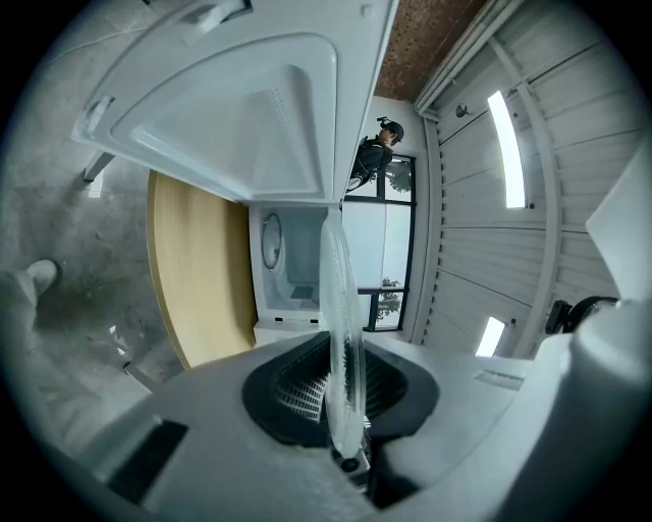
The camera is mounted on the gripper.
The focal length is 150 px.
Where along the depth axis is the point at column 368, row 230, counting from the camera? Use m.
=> Approximately 2.449 m.
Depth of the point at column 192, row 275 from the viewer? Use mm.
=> Roughly 216 mm.
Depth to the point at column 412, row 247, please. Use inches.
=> Looks like 98.6 in.
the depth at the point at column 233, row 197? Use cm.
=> Depth: 27.7 cm.
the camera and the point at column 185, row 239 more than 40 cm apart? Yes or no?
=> no
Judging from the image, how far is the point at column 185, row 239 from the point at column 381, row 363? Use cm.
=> It comes to 30.5 cm.
